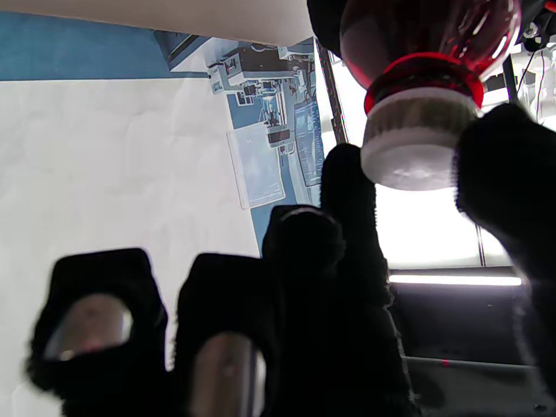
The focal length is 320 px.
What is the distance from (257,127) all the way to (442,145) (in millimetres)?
881

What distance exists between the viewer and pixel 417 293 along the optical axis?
3033 mm

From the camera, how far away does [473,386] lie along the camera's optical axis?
2780 millimetres

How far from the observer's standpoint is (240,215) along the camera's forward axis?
854 millimetres

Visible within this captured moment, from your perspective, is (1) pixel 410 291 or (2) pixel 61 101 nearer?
(2) pixel 61 101

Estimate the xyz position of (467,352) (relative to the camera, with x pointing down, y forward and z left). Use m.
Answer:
(1.295, 2.940, -1.697)

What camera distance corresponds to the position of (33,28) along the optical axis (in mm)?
448

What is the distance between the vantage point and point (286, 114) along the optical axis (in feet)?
3.493

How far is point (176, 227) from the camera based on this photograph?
670mm

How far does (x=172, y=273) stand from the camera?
65.7 cm

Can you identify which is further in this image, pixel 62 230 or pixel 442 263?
pixel 442 263

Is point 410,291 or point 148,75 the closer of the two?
point 148,75

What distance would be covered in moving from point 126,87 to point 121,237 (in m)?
0.283

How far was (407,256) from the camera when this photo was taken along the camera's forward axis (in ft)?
9.497

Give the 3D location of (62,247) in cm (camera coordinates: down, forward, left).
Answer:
(6.1, 47.8, 34.1)

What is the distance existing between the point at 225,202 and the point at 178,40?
38.2 cm

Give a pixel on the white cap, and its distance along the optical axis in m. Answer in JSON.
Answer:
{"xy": [411, 142], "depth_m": 0.085}

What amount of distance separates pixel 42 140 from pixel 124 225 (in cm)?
18.9
